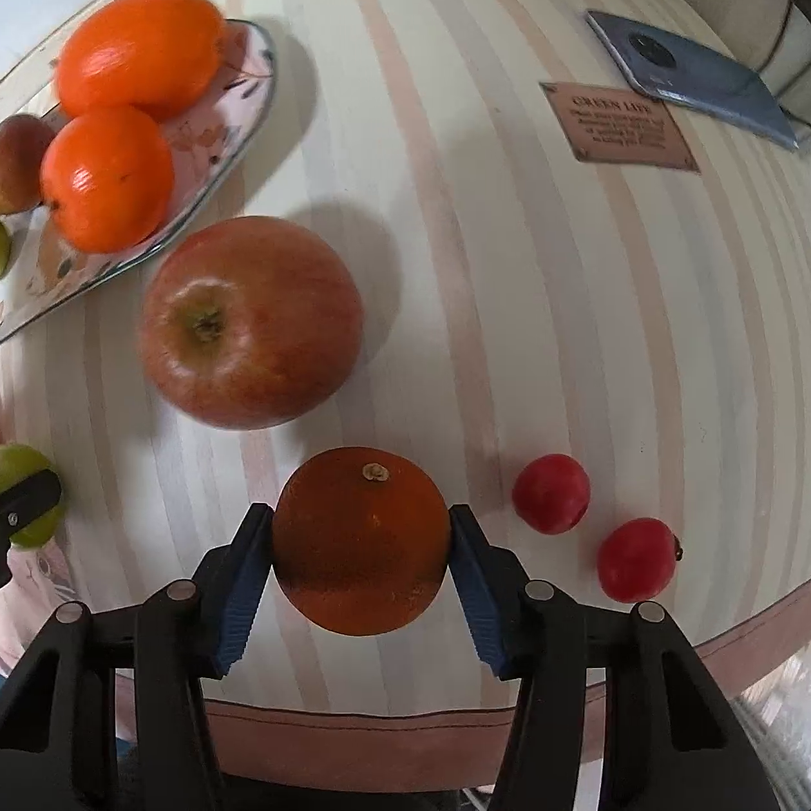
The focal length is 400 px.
Rotating the picture 90 degrees counterclockwise, which would sit farther left, the dark orange at (359, 524) or the brown plaque?
The brown plaque
If the brown plaque is pushed straight away from the brown apple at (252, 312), which way does the brown plaque slide in the image, left or right?
Right
Would pushing the brown apple toward the brown plaque send it rightward in this image?
Yes
With y measured downward from the top of the image, whose center has the higher y number, the brown apple or the dark orange at (359, 524)?
The dark orange
Which is nearer to bumping into the top border of the picture: the brown apple or the brown plaque?
The brown plaque
